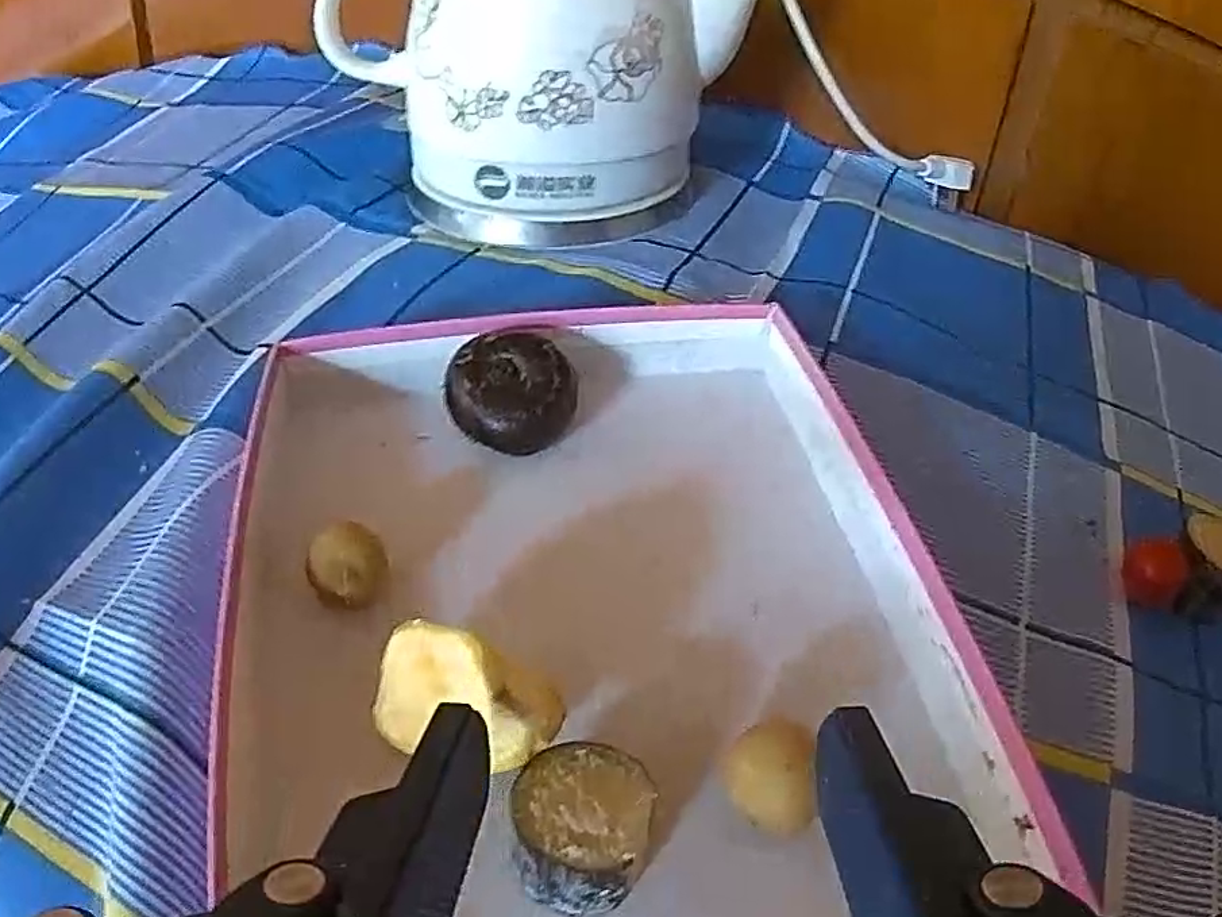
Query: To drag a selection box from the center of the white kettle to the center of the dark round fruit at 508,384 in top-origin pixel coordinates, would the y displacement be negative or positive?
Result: positive
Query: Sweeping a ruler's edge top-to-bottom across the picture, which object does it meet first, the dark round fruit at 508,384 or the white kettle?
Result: the white kettle
